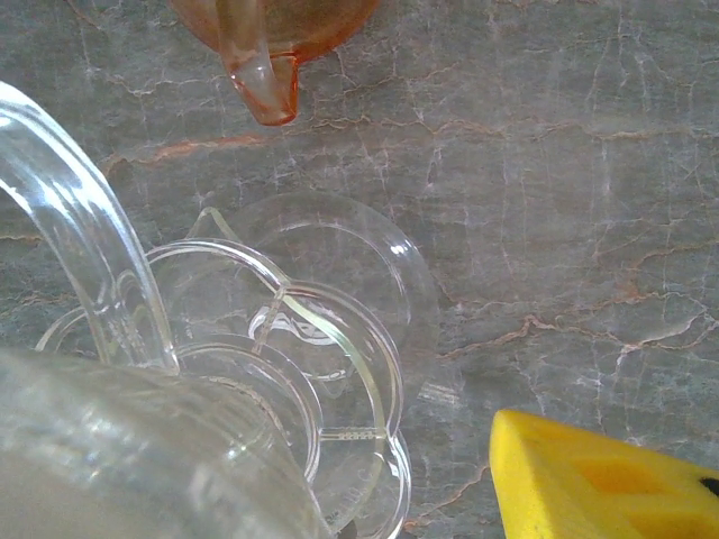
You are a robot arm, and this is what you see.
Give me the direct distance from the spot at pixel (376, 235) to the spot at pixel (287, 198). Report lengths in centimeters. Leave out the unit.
4.6

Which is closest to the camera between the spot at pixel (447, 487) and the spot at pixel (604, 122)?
spot at pixel (604, 122)

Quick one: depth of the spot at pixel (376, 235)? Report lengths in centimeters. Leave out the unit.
20.9

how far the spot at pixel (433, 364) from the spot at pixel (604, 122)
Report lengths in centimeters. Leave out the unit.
13.6

